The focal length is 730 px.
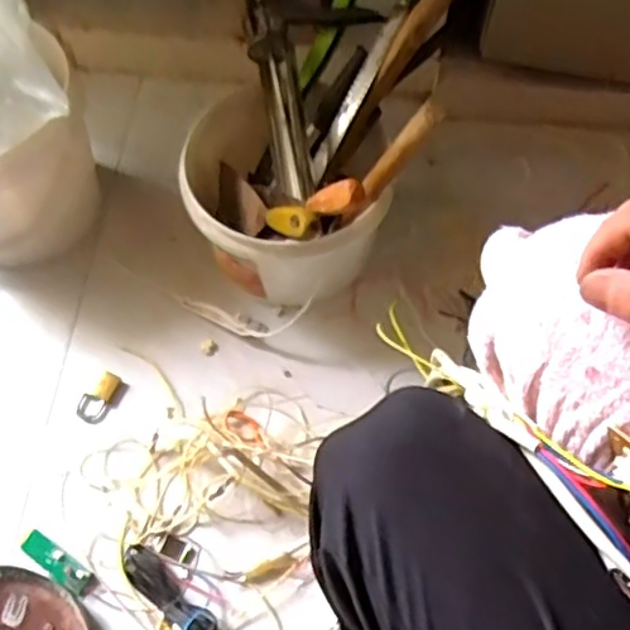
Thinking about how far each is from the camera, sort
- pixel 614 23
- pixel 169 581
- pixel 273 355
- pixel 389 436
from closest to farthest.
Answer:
pixel 389 436
pixel 169 581
pixel 273 355
pixel 614 23

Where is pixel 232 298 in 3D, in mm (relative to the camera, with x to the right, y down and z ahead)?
(-98, -19, 876)

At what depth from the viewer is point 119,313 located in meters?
0.87

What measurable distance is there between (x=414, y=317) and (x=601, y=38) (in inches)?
18.83

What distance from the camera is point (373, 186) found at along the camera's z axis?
0.73 metres

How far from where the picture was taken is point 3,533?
29.19 inches

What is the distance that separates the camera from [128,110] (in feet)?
3.17

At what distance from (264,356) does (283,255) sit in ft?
0.48

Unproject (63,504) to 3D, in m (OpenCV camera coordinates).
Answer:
(-0.260, 0.196, 0.762)

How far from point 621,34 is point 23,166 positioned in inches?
30.45

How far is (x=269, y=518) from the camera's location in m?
0.76

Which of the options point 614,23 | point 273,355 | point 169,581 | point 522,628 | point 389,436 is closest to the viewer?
point 522,628

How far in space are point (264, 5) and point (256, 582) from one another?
2.009ft

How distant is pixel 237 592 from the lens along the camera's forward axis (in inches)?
28.58

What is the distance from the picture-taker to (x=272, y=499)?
0.73 m

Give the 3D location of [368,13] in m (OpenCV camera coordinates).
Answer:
(0.055, -0.310, 0.756)

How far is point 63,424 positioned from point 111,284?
17.7 centimetres

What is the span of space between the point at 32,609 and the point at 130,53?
2.202 feet

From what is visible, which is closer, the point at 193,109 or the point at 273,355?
the point at 273,355

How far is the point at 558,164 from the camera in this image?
1016mm

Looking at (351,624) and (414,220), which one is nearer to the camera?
(351,624)

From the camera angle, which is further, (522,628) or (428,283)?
(428,283)

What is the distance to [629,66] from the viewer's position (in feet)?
3.36
